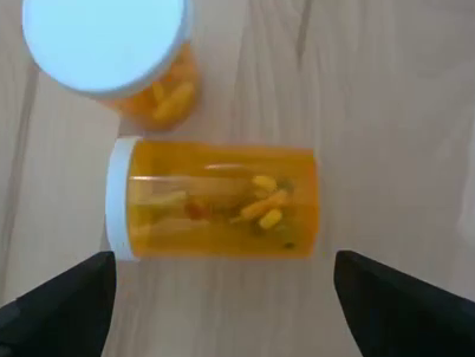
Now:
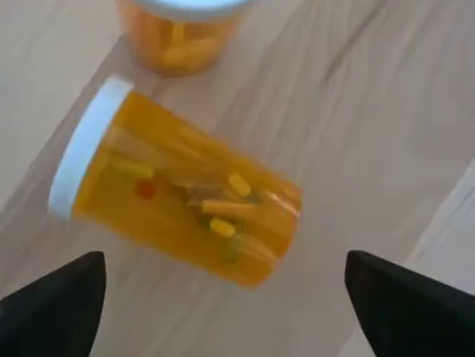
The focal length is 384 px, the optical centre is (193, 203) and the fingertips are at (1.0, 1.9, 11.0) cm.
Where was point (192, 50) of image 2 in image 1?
[175, 98]
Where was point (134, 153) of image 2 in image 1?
[160, 187]
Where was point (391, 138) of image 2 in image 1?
[388, 74]
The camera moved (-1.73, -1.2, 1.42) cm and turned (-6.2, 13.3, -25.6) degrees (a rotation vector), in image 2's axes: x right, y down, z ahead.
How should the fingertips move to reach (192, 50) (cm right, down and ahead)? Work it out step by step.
In image 1: (175, 98)
Lens distortion: small
With the camera's turn undone = (175, 98) rotated by (6.2, -13.3, 25.6) degrees = (144, 32)
Parallax in x = 144 - 192 = -48 px
Pixels from centre = 144 - 193 = -49 px
Depth = (focal length · move right - pixels from centre · move ahead) / parallax = (384 · (-1.73) - (-49) · 1.42) / (-48) = (-664.32 - (-69.58)) / (-48) = -594.74 / (-48) = 12.4 cm
Right of the camera = (x - centre x) · depth / focal length = (192 - 193) · 12.4 / 384 = 0.0 cm
Down from the camera = (y - centre y) · depth / focal length = (50 - 203) · 12.4 / 384 = -4.9 cm
From the fingertips = (right, down, depth) - fingertips = (0.0, -4.9, 12.4) - (1.0, 1.9, 11.0) = (-1.0, -6.8, 1.4) cm
Between the fingers? no
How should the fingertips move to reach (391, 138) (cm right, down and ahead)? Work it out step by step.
In image 1: (388, 74)
Lens distortion: small
With the camera's turn undone = (388, 74) rotated by (6.2, -13.3, 25.6) degrees = (334, 116)
Parallax in x = 334 - 391 = -57 px
Pixels from centre = 334 - 193 = 141 px
Depth = (focal length · move right - pixels from centre · move ahead) / parallax = (384 · (-1.73) - 141 · 1.42) / (-57) = (-664.32 - 200.22) / (-57) = -864.54 / (-57) = 15.2 cm
Right of the camera = (x - centre x) · depth / focal length = (391 - 193) · 15.2 / 384 = 7.8 cm
Down from the camera = (y - centre y) · depth / focal length = (138 - 203) · 15.2 / 384 = -2.6 cm
From the fingertips = (right, down, depth) - fingertips = (7.8, -2.6, 15.2) - (1.0, 1.9, 11.0) = (6.8, -4.5, 4.2) cm
Between the fingers? no
